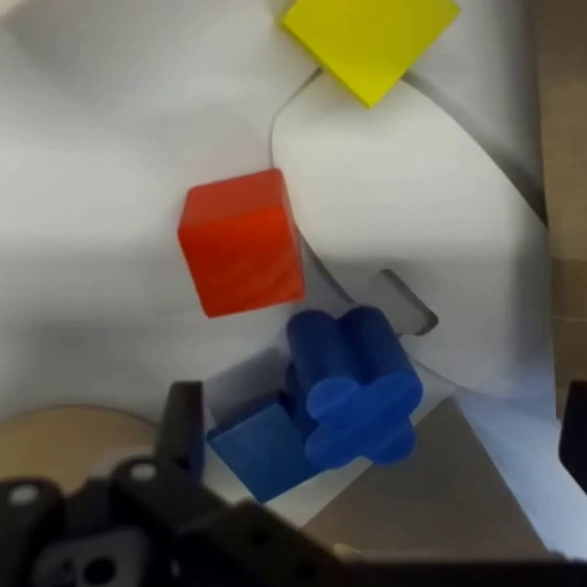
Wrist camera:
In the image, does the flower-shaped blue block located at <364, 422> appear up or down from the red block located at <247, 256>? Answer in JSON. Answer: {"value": "down"}
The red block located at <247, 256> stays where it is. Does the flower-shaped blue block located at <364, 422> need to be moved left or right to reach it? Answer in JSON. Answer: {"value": "left"}
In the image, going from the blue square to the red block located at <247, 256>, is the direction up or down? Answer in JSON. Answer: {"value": "up"}
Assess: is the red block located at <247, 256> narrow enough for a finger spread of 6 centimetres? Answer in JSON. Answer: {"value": true}
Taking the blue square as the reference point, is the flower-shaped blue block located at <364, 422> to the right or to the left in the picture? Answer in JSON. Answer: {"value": "right"}
